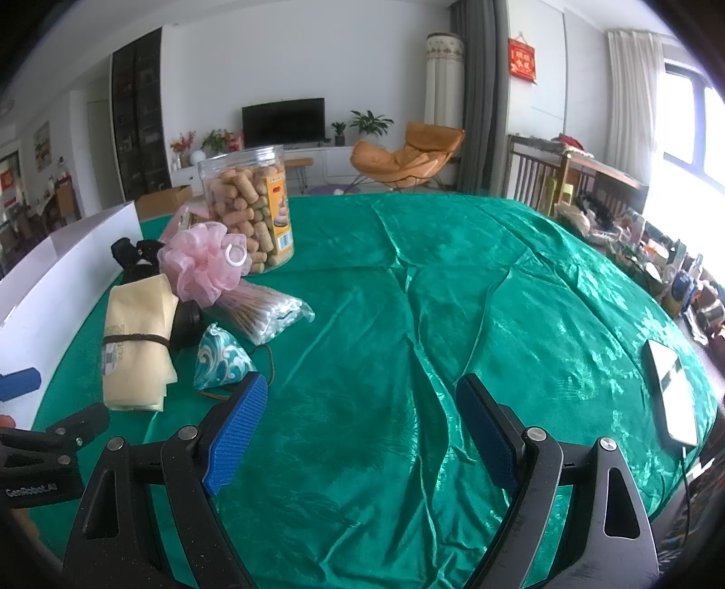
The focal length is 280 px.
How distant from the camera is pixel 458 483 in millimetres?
135

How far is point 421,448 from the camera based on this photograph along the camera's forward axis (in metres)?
0.158

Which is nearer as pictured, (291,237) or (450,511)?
(450,511)

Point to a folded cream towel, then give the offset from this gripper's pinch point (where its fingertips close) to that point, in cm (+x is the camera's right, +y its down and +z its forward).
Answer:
(136, 340), offset (-17.2, -0.6, 3.5)

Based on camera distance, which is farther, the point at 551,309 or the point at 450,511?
the point at 551,309

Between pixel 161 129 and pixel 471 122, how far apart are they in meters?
3.272

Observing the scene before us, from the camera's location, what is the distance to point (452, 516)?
118mm

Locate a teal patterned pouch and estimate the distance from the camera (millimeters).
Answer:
(222,360), 183 millimeters

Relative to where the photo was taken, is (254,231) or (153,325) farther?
(254,231)

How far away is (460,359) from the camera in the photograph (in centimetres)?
21.8

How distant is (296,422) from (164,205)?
10.460 ft

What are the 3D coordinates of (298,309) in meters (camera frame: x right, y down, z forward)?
(-0.053, 0.007, 0.240)

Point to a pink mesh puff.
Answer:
[204, 263]

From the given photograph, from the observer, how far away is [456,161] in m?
2.399

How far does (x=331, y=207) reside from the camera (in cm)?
52.3

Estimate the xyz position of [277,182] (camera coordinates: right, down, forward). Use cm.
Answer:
(-9.4, -13.6, 29.2)

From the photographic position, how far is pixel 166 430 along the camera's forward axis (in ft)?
0.511

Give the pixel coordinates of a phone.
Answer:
(671, 394)

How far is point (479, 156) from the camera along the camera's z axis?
2.101 meters

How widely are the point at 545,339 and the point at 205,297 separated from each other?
1.088 ft

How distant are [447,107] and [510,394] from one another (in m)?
2.754
